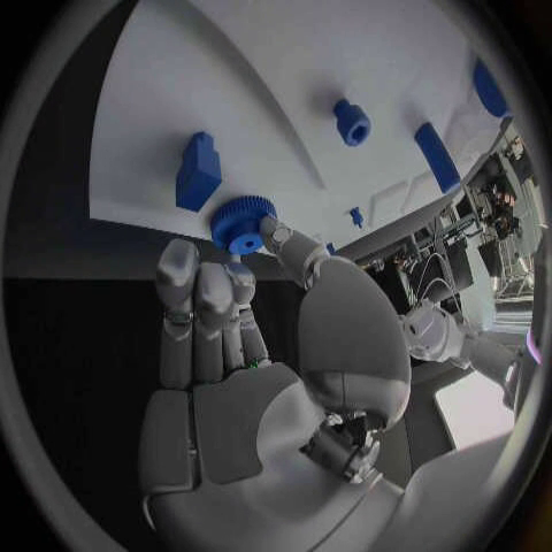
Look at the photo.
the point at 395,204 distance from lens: 0.175 metres
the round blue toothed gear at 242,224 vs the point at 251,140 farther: the round blue toothed gear at 242,224
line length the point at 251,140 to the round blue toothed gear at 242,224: 0.056 metres
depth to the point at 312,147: 0.072 metres
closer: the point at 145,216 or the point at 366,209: the point at 145,216
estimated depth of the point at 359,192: 0.143 metres
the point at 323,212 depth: 0.167 metres
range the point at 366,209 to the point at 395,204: 0.049 metres
